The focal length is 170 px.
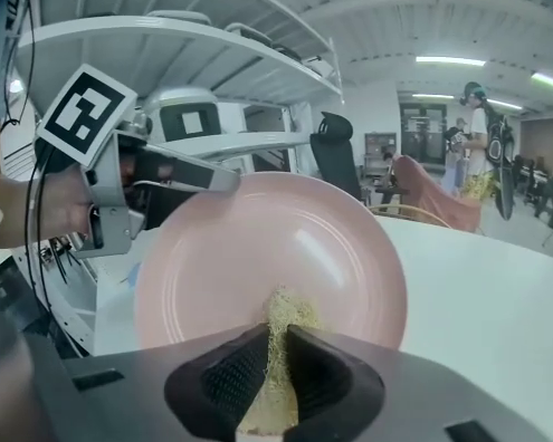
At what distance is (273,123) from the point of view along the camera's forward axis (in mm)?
4406

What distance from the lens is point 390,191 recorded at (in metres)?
1.05

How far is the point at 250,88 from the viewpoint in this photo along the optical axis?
40.22 inches

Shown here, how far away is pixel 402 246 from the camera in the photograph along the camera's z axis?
26.5 centimetres

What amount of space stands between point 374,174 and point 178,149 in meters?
5.10

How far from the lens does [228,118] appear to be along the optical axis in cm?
336.1

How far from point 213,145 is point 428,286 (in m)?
0.61

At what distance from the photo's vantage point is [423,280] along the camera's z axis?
187 millimetres

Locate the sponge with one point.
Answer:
(283, 315)

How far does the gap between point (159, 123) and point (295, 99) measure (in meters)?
1.34

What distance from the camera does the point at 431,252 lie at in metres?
0.23

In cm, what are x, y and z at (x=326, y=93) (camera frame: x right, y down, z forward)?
(41.7, -110.4, 126.1)

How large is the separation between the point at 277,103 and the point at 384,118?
153.43 inches

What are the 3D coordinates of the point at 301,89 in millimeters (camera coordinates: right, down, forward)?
(182, -1022, 1155)

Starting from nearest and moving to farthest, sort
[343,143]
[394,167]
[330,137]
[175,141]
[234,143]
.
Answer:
[175,141] → [234,143] → [330,137] → [343,143] → [394,167]

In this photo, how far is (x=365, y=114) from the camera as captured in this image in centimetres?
385.9

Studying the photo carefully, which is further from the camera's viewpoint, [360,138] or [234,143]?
[360,138]

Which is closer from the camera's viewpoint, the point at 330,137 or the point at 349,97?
the point at 330,137
